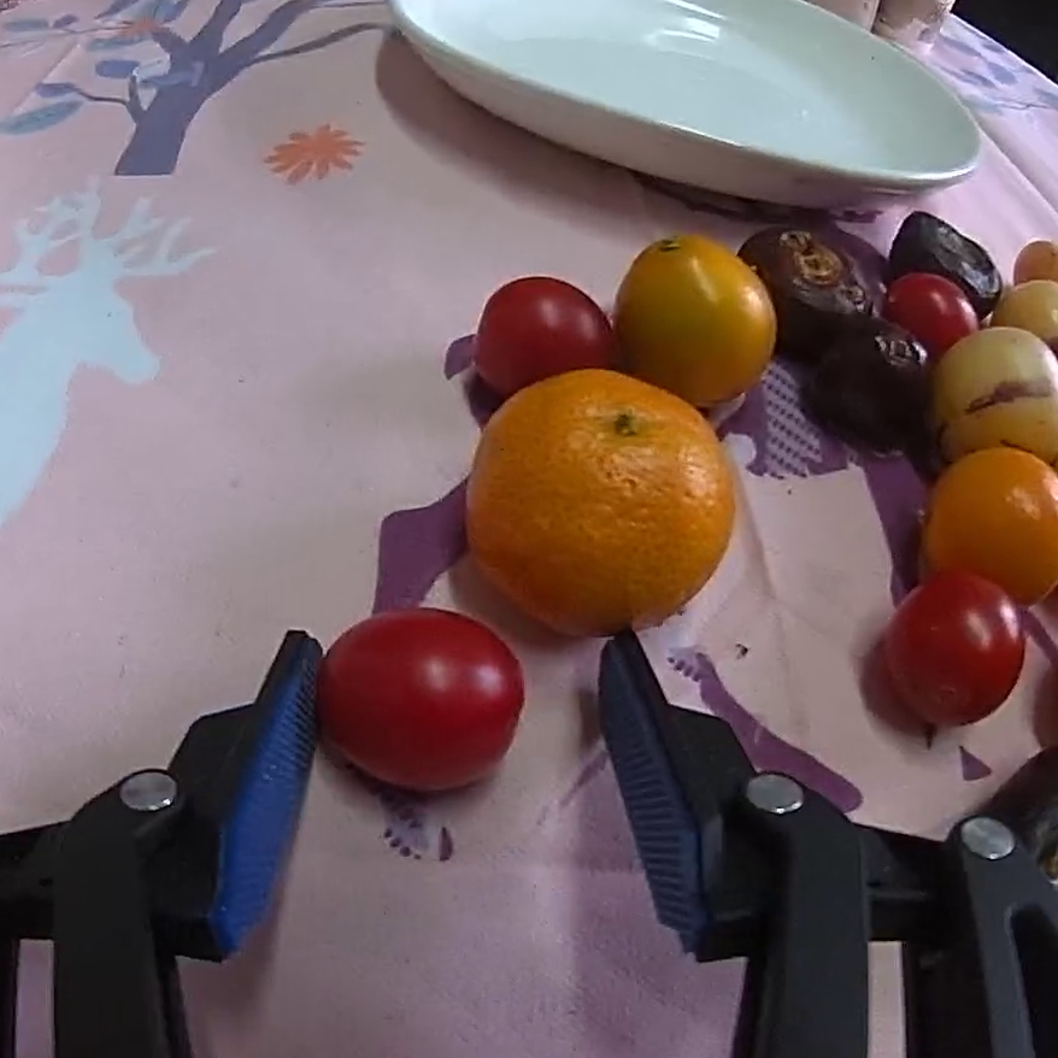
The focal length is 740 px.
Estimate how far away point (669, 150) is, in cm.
19.0
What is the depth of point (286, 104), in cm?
25.3
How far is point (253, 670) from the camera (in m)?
0.124
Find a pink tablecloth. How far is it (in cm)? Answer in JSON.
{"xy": [110, 521], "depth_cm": 13.9}
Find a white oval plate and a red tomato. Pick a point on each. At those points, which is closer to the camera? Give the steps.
White oval plate: at (694, 69), depth ≈ 28.9 cm
Red tomato: at (423, 698), depth ≈ 10.3 cm
Compare the depths: 10.3 < 28.9
Answer: red tomato
